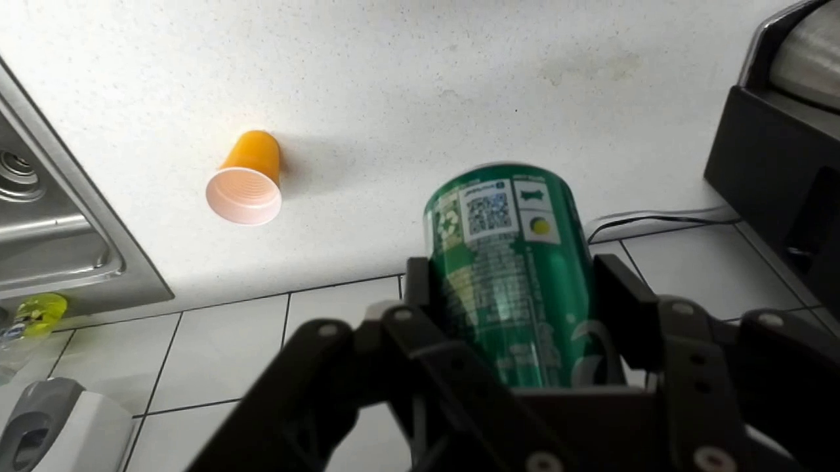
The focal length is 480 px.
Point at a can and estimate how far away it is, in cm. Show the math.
Pixel: (512, 276)
Edges: (445, 300), (590, 260)
Apparent size = √((590 − 445)² + (300 − 260)²) = 150 px
Physical size ≈ 4.7 cm
Depth = focal length × physical size ÷ apparent size = 480 × 4.7 ÷ 150 = 15.0 cm
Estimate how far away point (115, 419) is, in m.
0.683
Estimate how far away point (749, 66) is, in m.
0.654
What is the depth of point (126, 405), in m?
0.748
